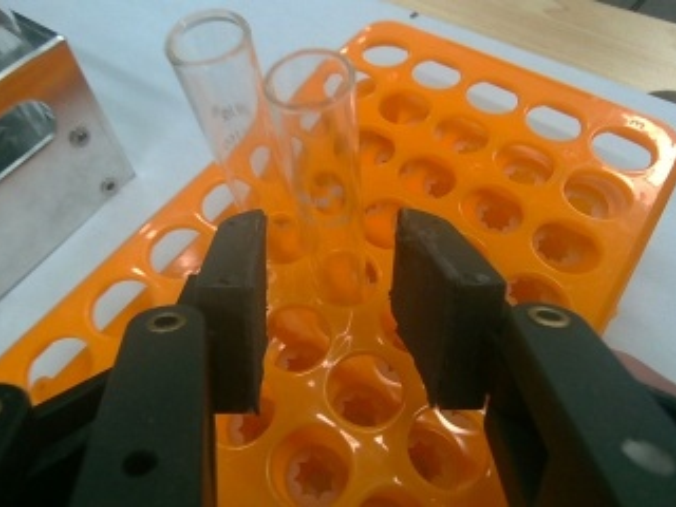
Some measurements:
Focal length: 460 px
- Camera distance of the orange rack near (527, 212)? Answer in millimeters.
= 142
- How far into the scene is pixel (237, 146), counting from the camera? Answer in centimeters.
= 9.6
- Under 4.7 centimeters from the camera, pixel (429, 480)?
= Nope
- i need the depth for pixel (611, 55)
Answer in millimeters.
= 287
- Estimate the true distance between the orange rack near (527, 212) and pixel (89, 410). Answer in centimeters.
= 12.6
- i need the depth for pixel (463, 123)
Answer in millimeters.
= 162
